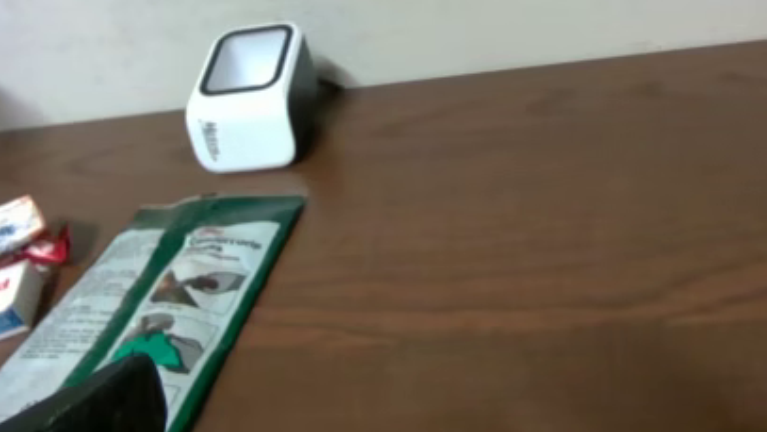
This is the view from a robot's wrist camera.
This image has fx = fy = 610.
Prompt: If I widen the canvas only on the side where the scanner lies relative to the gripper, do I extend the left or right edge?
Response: left

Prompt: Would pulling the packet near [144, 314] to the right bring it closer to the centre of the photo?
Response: yes

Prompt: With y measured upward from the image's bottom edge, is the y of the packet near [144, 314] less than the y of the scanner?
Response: yes

